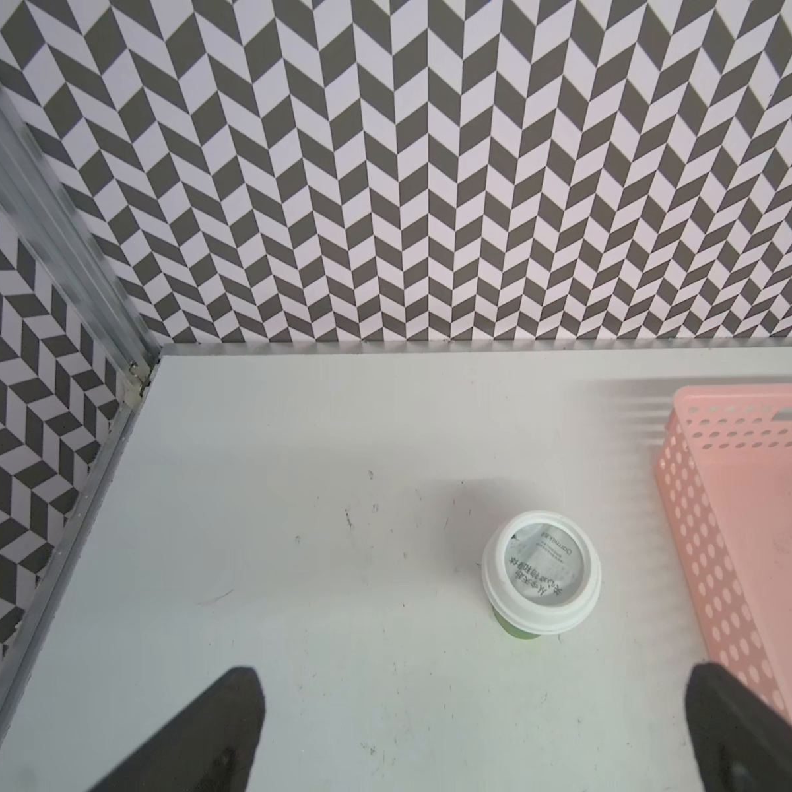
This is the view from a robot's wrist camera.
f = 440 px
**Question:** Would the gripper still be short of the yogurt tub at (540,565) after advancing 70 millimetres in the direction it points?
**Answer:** yes

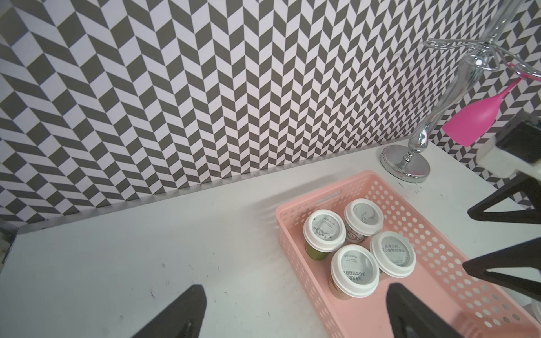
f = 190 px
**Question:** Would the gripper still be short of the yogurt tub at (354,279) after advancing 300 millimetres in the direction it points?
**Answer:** no

